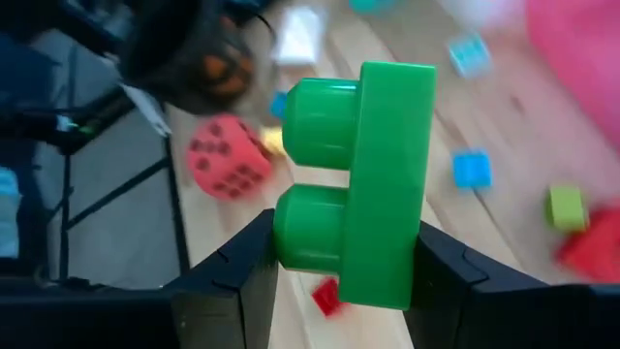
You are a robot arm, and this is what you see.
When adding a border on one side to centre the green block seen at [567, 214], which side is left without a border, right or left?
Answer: left
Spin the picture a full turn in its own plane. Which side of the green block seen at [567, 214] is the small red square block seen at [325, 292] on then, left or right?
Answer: left
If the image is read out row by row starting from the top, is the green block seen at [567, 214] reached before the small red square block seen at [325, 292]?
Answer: yes
